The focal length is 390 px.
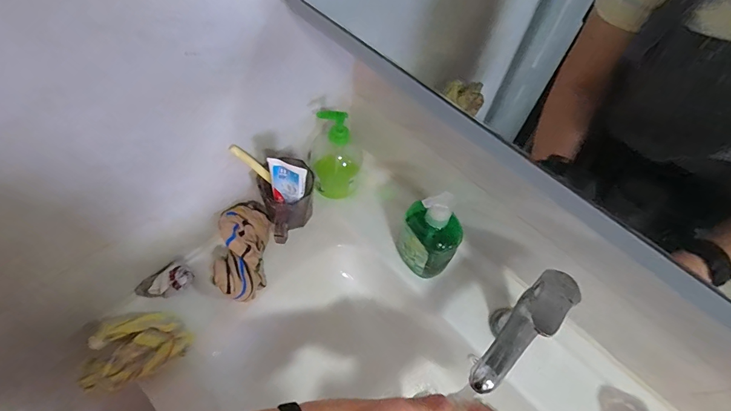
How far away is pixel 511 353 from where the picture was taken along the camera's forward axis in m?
0.427

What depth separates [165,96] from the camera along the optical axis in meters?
0.374

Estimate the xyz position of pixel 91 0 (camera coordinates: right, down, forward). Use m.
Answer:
(-0.198, -0.148, 0.276)

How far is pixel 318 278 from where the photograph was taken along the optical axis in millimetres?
613

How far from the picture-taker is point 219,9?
36.3cm

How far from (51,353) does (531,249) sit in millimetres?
659

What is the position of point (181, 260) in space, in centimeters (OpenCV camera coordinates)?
(-27.0, 8.1, 56.0)

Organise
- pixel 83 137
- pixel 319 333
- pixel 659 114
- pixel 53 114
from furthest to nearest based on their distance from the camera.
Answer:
pixel 319 333, pixel 659 114, pixel 83 137, pixel 53 114

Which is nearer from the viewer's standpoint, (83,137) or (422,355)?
(83,137)

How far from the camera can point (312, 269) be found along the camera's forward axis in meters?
0.611

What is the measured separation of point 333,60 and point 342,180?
192 millimetres

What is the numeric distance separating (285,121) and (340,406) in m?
0.367

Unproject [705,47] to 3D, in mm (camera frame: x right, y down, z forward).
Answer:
(380, -177, 440)

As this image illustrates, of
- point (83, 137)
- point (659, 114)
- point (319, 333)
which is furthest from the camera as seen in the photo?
point (319, 333)

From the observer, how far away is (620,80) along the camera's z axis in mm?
521

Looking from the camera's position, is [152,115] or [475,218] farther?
[475,218]

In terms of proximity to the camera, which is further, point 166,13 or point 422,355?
point 422,355

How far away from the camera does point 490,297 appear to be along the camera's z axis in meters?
0.579

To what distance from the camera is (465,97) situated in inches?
28.84

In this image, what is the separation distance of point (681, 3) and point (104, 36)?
1.924ft

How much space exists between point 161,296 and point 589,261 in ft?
1.969

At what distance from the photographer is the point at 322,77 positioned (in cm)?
53.8

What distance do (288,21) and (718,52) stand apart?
0.478 metres
